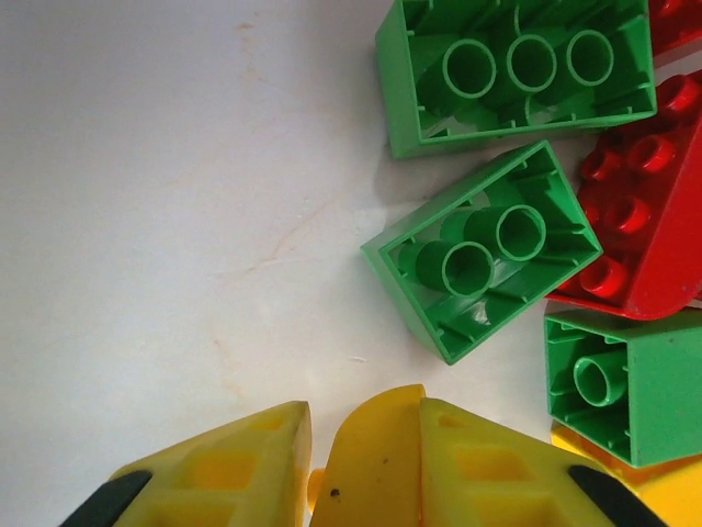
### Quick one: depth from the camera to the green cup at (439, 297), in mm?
This image doesn't seem to have a green cup in it.

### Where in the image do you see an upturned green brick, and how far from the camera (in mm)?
(483, 253), 99mm

